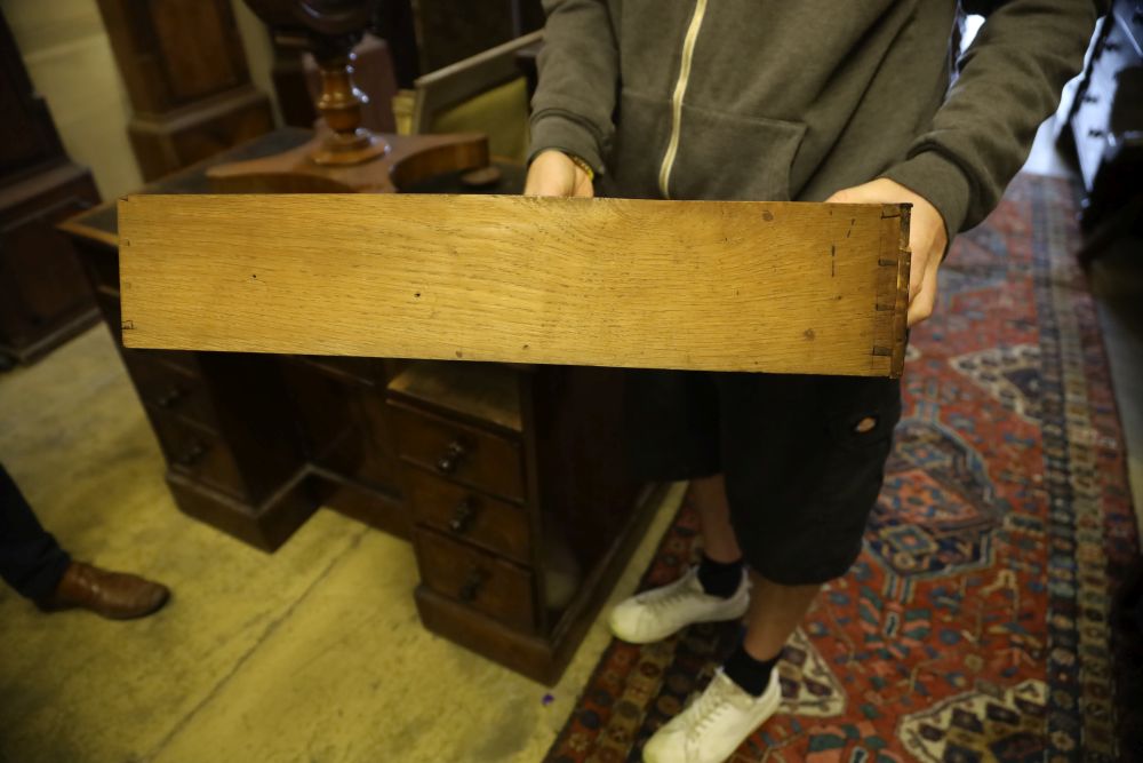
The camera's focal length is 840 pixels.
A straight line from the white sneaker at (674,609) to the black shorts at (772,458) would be 0.52 m long.
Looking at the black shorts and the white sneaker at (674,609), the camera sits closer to the black shorts.
